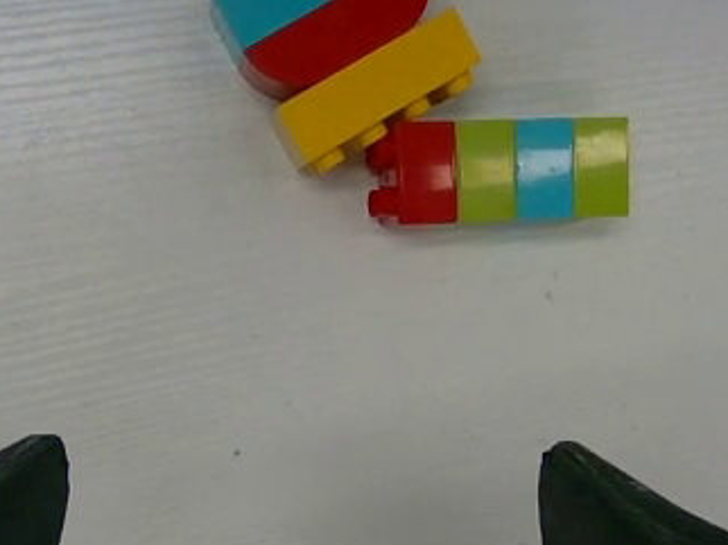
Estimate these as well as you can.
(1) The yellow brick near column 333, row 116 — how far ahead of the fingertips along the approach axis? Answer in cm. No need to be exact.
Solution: 14 cm
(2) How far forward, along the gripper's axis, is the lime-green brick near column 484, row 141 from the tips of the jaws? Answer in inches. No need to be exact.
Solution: 6 in
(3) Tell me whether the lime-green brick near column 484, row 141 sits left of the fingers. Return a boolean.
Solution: false
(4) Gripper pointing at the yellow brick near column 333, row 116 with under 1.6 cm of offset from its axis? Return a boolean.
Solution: false
